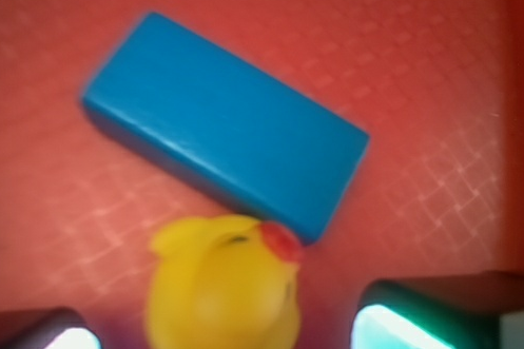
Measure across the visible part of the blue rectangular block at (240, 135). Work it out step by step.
Real size ≈ 6.1 cm
Edges: (110, 59), (342, 196)
Apparent size = √((342 - 110)² + (196 - 59)²) = 269 px
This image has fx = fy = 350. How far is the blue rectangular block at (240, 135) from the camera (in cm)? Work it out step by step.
Distance = focal length × real size / apparent size = 350 × 6.1 / 269 = 7.9 cm
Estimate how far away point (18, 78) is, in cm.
9.4
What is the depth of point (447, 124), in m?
0.104
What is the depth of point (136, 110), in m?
0.076
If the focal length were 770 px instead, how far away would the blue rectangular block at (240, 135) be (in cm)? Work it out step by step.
Distance = focal length × real size / apparent size = 770 × 6.1 / 269 = 17.5 cm
